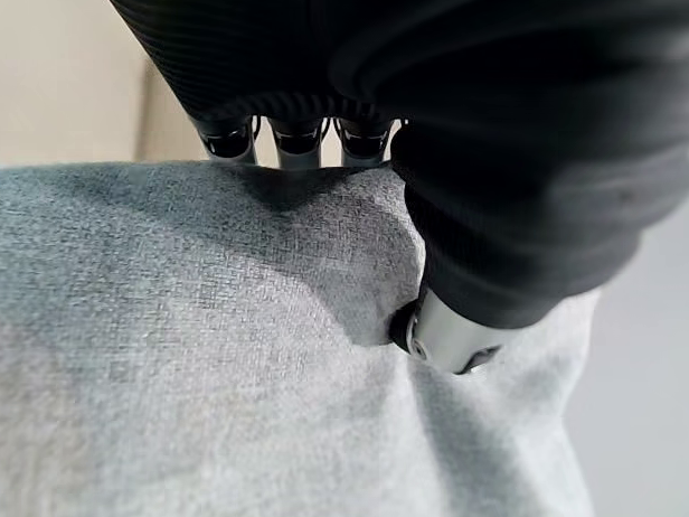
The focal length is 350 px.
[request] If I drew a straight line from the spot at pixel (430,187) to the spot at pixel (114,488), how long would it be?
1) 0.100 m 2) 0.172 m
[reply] 1
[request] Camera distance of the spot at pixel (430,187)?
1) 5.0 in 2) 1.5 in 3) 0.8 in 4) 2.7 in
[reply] 4
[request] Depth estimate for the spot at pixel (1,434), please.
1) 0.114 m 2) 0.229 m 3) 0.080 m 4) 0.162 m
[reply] 3
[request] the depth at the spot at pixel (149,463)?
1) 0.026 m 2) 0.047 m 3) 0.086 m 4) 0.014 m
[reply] 3
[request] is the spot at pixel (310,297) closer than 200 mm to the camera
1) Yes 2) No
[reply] 1
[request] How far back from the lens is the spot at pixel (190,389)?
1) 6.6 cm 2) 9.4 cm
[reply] 2
